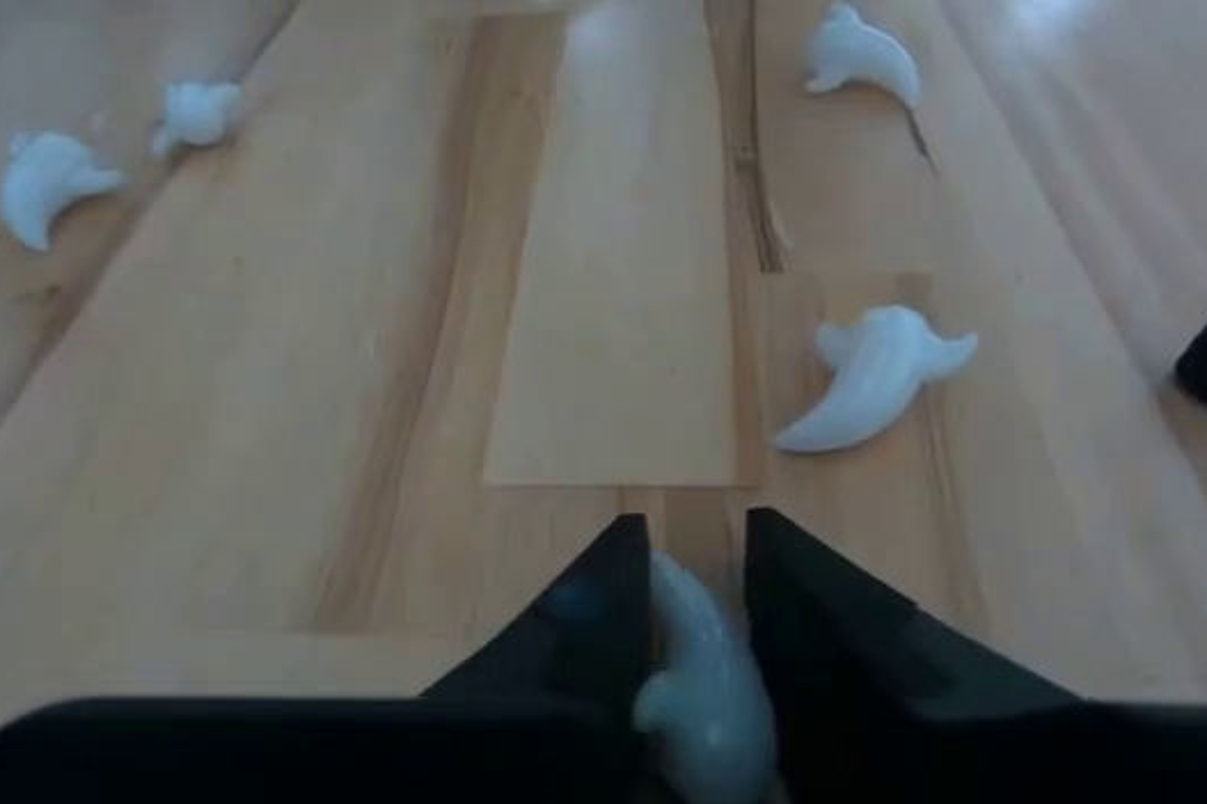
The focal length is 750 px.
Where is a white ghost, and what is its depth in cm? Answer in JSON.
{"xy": [53, 175], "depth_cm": 16.6}
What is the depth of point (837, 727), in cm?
7.1
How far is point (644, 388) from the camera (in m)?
0.129
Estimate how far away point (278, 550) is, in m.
0.113
